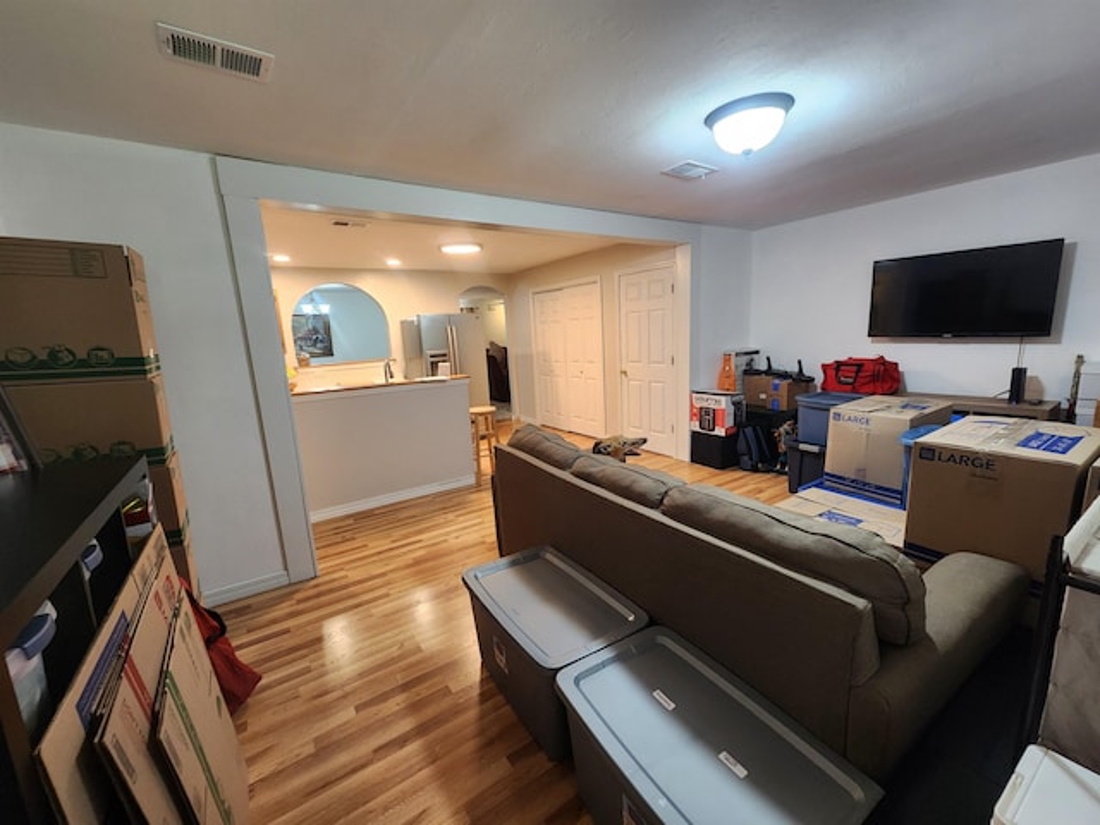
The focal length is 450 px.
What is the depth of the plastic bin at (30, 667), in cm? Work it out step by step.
Edges: (45, 601), (28, 733)
Actual size: about 17.8 cm
Apparent size = sqrt((45 - 28)^2 + (733 - 601)^2) = 133 px
Depth = focal length * actual size / apparent size = 450 * 17.8 / 133 = 60.2 cm
